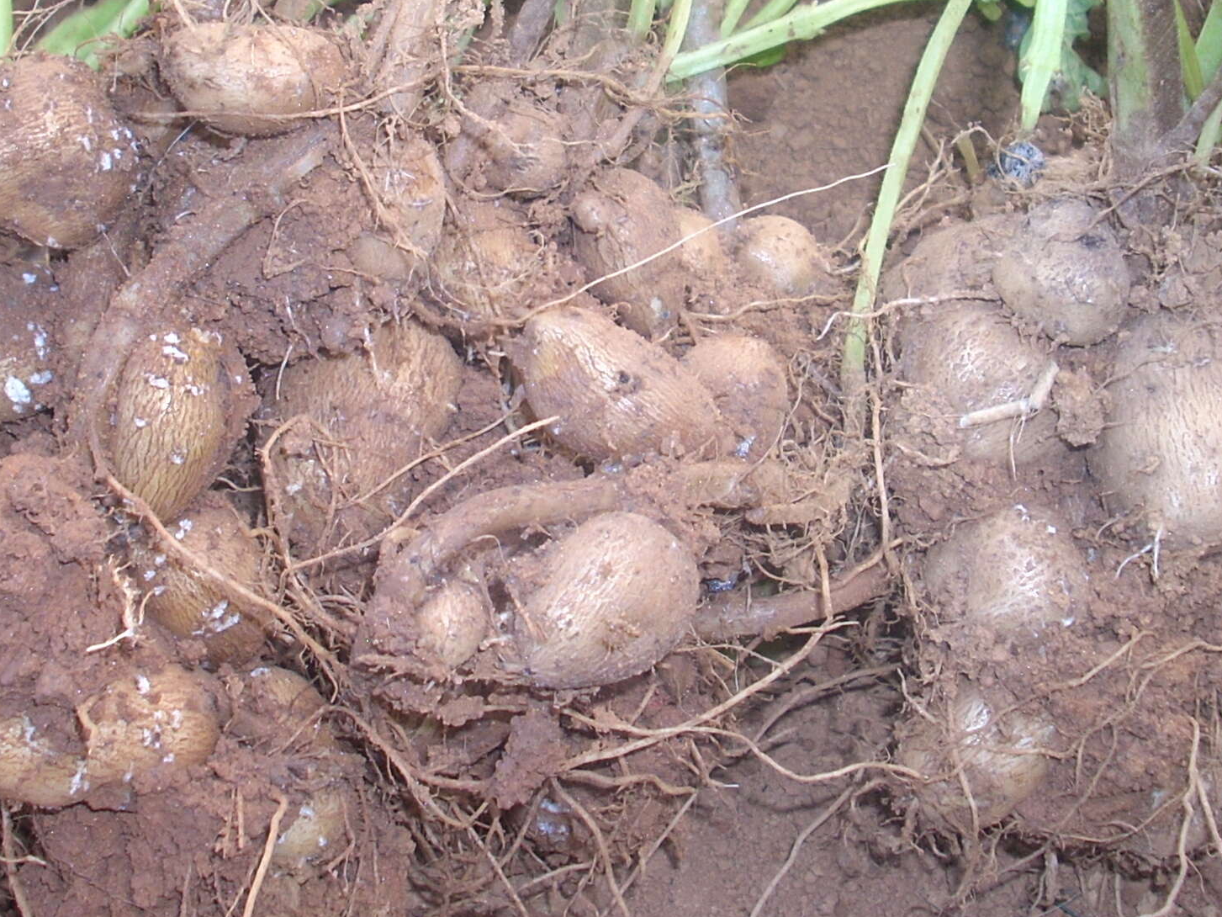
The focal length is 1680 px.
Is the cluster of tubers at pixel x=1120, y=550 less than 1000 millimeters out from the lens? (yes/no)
yes
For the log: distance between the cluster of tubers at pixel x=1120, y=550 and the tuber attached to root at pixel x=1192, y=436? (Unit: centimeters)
3.6 centimeters
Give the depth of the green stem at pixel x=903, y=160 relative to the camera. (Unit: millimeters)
487 millimeters
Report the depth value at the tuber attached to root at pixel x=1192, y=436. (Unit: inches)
17.7 inches
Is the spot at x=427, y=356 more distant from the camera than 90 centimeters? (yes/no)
no
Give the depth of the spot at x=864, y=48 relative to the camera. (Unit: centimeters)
59.2 centimeters
